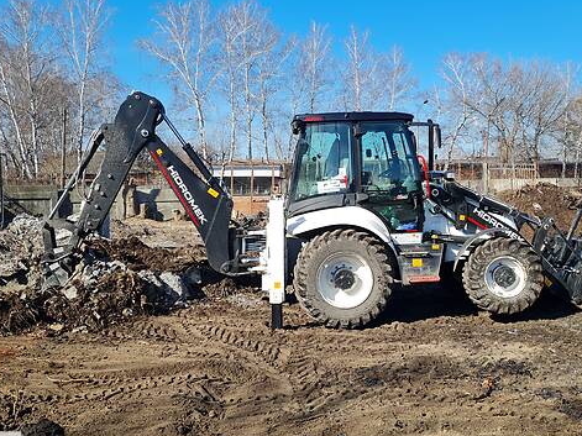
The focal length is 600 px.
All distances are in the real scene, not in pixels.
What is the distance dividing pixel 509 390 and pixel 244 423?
237 cm

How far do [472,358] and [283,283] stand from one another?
92.0 inches

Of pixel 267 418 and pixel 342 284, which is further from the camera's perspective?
pixel 342 284

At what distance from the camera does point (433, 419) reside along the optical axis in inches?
184

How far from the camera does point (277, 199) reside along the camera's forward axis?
7.49m

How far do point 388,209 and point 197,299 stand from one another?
10.8ft

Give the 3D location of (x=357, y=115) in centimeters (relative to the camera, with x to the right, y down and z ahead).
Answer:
(85, -131, 755)

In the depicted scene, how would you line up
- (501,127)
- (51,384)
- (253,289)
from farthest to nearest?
(501,127) > (253,289) > (51,384)

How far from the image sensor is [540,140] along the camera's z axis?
51.4m

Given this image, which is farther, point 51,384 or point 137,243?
point 137,243

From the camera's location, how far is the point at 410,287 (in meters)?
9.82

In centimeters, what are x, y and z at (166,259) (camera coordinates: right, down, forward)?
(-225, 76, 1098)

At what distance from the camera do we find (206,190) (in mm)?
8160

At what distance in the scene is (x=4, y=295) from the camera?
26.5ft

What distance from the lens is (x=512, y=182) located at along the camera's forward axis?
2691 cm

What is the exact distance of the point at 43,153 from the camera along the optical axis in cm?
3648

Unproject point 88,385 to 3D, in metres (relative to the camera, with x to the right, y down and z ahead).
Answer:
(-1.85, 1.54, 5.59)

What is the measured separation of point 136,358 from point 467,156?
114 ft

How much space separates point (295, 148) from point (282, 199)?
689 millimetres

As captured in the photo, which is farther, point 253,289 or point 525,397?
point 253,289

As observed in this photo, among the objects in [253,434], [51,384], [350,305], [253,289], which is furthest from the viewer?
[253,289]

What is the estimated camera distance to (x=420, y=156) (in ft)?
25.1

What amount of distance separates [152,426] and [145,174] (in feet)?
77.1
